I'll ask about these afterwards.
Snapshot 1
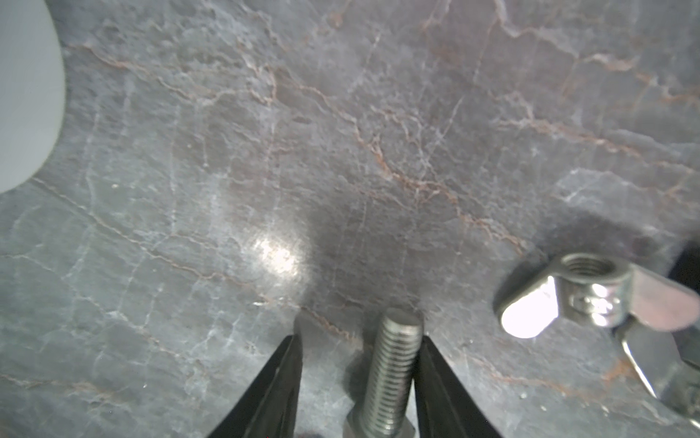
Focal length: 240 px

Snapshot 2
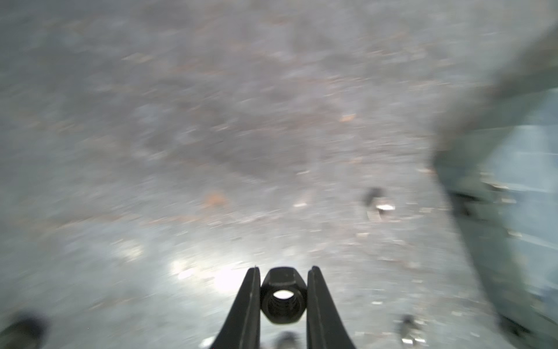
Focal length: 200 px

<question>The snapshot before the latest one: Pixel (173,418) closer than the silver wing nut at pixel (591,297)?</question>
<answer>No.</answer>
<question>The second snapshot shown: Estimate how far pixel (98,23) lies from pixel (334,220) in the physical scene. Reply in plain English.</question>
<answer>It's about 23.2 centimetres.</answer>
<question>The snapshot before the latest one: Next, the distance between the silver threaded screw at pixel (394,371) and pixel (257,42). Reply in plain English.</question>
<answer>The distance is about 11.3 centimetres.</answer>
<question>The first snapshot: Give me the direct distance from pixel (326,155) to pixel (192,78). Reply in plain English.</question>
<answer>They're about 4.9 centimetres apart.</answer>
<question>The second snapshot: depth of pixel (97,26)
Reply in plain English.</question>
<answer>13.1 centimetres, roughly.</answer>
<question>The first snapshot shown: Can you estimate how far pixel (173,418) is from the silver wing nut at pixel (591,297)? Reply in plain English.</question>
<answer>I get 16.8 centimetres.</answer>
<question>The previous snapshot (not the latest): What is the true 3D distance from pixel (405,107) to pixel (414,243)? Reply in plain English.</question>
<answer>It comes to 4.4 centimetres.</answer>
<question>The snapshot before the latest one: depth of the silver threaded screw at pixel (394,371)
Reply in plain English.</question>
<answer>The camera is 8.7 centimetres from the silver threaded screw at pixel (394,371).</answer>
